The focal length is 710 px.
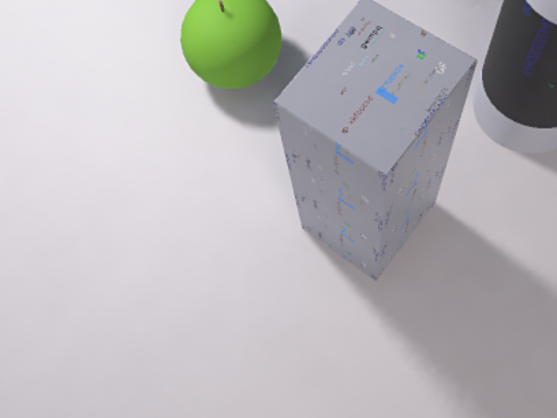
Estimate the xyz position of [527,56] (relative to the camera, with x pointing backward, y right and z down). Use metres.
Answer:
(-0.401, 0.141, -0.086)

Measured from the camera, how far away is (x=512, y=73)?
42.5cm

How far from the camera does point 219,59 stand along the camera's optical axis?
19.23 inches

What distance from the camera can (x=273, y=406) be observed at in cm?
46.1

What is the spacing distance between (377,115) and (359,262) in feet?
0.561

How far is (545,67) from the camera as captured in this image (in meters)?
0.400

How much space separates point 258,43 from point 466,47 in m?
0.162

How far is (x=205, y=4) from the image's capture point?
0.491 metres

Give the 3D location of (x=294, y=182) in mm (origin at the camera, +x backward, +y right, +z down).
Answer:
(-411, 9, -16)

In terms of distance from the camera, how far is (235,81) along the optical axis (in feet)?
1.654

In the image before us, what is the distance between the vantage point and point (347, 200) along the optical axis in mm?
370

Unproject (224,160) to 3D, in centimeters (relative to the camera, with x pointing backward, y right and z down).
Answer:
(-52.3, -4.0, -3.6)

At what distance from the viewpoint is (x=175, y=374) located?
47.4 centimetres

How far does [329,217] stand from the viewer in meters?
0.424
